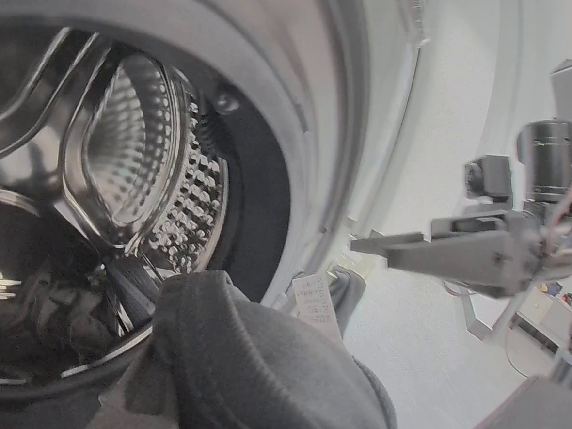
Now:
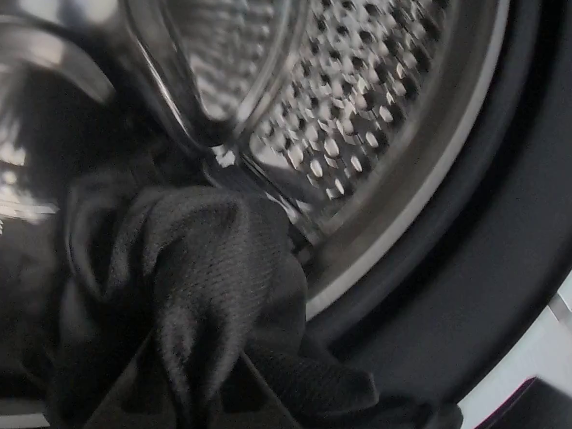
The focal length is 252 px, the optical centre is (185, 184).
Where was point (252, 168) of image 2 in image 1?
[145, 259]
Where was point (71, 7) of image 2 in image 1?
[32, 173]
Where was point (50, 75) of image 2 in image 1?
[17, 207]
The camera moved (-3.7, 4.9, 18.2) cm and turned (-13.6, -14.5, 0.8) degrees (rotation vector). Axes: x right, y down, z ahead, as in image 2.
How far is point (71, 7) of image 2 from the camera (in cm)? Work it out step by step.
Match in image 1: (32, 173)
Lens distortion: too large to triangulate
Depth by eye ≈ 16.5 cm
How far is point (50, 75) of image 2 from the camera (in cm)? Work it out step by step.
Match in image 1: (17, 207)
Lens distortion: too large to triangulate
Depth by eye ≈ 19.8 cm
